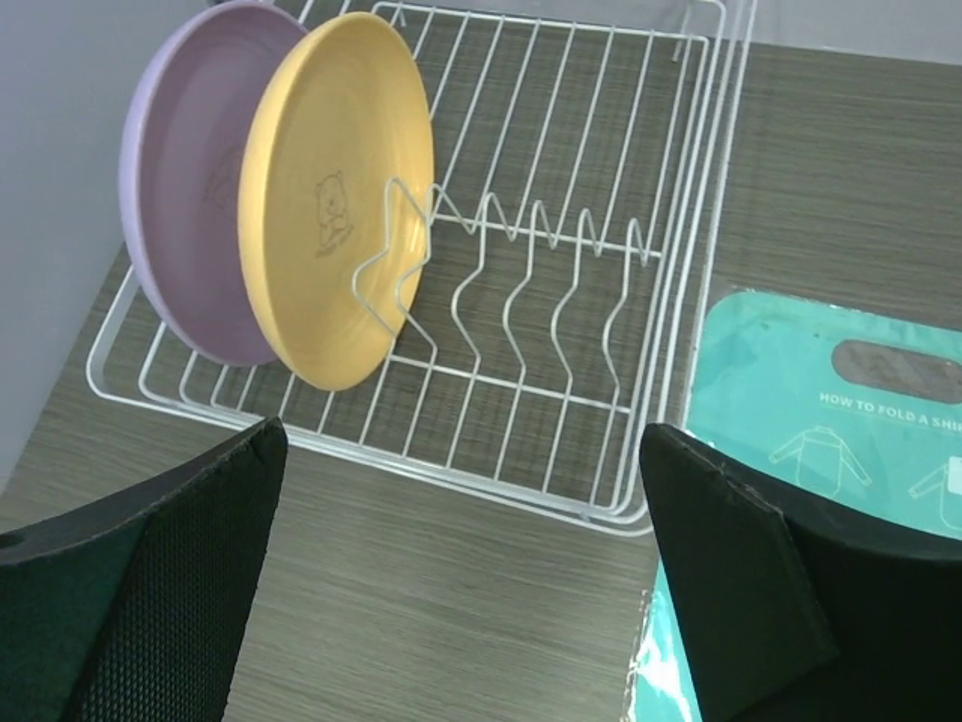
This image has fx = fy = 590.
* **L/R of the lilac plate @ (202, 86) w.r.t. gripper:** Left.
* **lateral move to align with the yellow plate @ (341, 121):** Left: 7 centimetres.
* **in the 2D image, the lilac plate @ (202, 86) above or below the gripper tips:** Above.
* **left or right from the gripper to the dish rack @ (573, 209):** Right.
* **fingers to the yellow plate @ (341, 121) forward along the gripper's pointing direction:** 22 centimetres.
